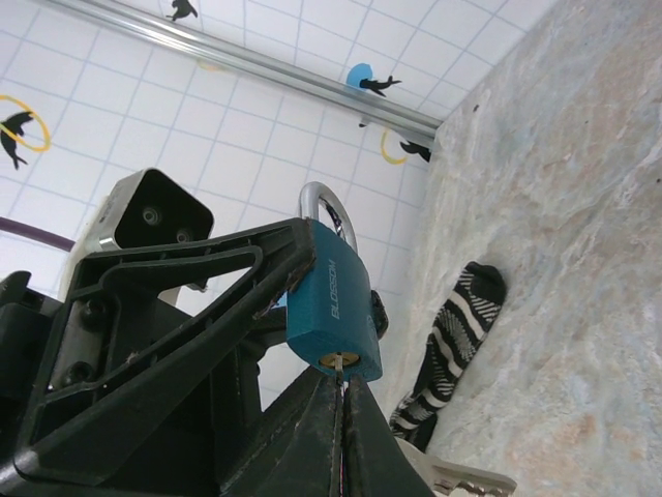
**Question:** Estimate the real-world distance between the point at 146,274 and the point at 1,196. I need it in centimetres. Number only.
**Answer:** 68.4

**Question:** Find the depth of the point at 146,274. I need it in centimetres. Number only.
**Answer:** 12.3

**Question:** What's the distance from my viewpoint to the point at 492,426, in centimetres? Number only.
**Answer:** 33.9

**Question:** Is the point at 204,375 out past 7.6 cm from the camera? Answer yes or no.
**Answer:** yes

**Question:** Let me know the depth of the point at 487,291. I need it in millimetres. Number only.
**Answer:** 390

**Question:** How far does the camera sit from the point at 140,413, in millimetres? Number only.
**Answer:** 95

